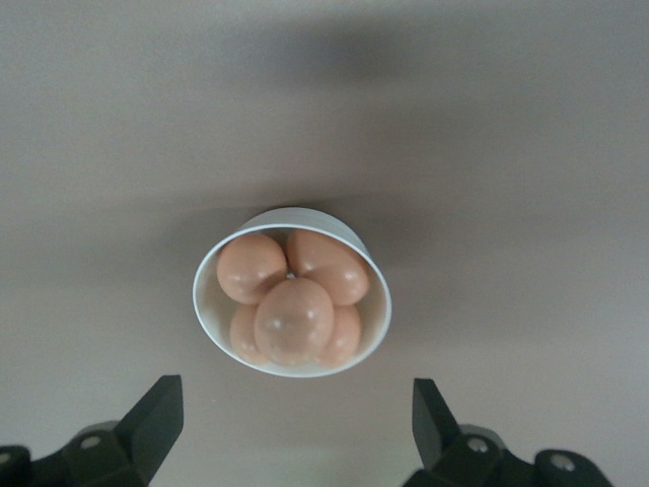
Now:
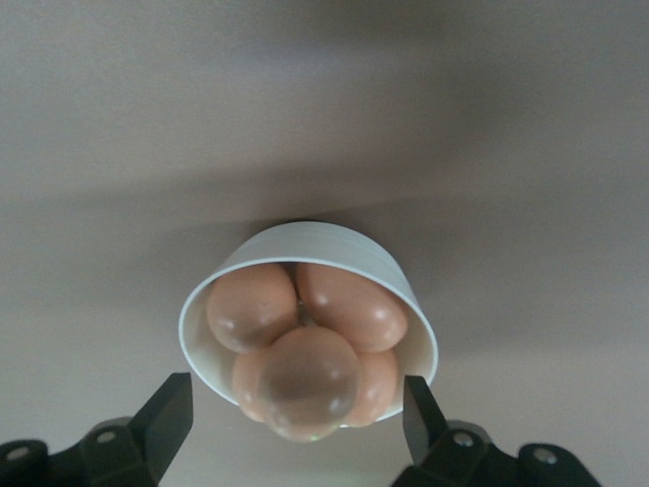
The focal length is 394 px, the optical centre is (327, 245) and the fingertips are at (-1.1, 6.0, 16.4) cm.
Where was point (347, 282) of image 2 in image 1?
[326, 248]
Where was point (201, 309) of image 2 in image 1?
[209, 274]
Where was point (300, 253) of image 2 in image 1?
[293, 223]
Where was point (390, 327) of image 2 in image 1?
[356, 286]
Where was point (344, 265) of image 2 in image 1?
[326, 231]
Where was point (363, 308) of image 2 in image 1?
[337, 268]
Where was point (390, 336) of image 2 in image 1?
[356, 292]
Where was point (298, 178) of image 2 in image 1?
[291, 173]
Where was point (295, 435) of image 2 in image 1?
[283, 359]
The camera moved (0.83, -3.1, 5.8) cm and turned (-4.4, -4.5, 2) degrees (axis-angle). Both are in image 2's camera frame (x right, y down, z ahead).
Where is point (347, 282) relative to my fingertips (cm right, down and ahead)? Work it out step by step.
Match in image 1: (326, 248)
Lens distortion: small
Corrected for the turn = (326, 248) rotated by (4.4, 4.5, -2) degrees = (357, 217)
Disparity in y = 217 - 282 = -65 px
Pixels from centre = 217 - 245 = -28 px
Depth = (focal length * move down - pixels from centre * move ahead) / disparity = (394 * (-3.1) - (-28) * 5.8) / (-65) = (-1221.4 - (-162.4)) / (-65) = -1059 / (-65) = 16.3 cm
Right of the camera = (x - centre x) * depth / focal length = (347 - 327) * 16.3 / 394 = 0.8 cm
Down from the camera = (y - centre y) * depth / focal length = (282 - 245) * 16.3 / 394 = 1.5 cm
Offset = (right, down, depth) - fingertips = (0.8, 1.5, 16.3) - (-1.1, 6.0, 16.4) = (1.9, -4.5, -0.1) cm
Between the fingers? no
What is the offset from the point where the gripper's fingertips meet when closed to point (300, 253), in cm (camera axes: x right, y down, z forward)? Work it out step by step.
Match in image 1: (293, 223)
Lens distortion: small
Corrected for the turn = (293, 223) rotated by (4.4, 4.5, -2) degrees = (323, 193)
Disparity in y = 193 - 253 = -60 px
Pixels from centre = 193 - 245 = -52 px
Depth = (focal length * move down - pixels from centre * move ahead) / disparity = (394 * (-3.1) - (-52) * 5.8) / (-60) = (-1221.4 - (-301.6)) / (-60) = -919.8 / (-60) = 15.3 cm
Right of the camera = (x - centre x) * depth / focal length = (300 - 327) * 15.3 / 394 = -1.0 cm
Down from the camera = (y - centre y) * depth / focal length = (253 - 245) * 15.3 / 394 = 0.3 cm
Offset = (right, down, depth) - fingertips = (-1.0, 0.3, 15.3) - (-1.1, 6.0, 16.4) = (0.1, -5.7, -1.1) cm
Between the fingers? no
